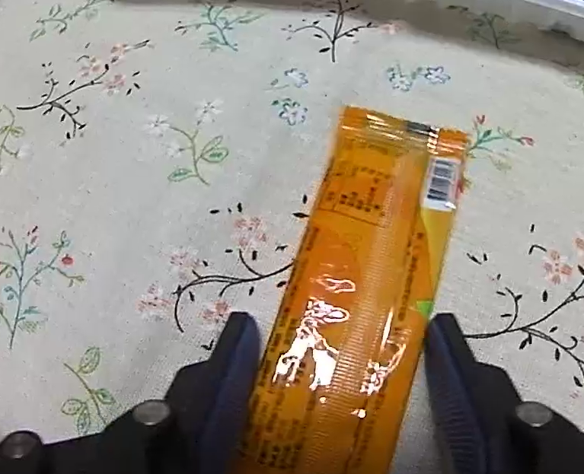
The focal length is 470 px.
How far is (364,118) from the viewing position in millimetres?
152

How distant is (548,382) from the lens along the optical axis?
0.116m

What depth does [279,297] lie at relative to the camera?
135mm

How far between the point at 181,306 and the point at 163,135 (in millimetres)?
66

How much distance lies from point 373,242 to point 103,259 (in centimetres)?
8.7

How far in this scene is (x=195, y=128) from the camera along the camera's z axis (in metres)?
0.164

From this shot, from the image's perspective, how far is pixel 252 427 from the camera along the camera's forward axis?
0.378 feet

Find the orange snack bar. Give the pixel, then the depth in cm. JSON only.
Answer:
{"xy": [370, 289], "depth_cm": 12.7}

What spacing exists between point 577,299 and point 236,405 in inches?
4.10

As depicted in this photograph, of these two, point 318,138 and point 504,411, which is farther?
point 318,138

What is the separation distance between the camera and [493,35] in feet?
0.557

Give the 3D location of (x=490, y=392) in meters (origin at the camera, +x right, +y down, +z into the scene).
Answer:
(0.039, 0.032, 0.085)

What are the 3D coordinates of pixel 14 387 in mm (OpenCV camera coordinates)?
(-92, 50, 129)

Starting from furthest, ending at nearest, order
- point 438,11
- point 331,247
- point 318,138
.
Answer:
point 438,11 → point 318,138 → point 331,247

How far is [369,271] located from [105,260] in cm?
8.5

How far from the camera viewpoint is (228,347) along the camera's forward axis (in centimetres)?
10.8

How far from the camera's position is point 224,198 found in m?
0.150

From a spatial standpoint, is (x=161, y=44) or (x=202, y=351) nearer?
(x=202, y=351)
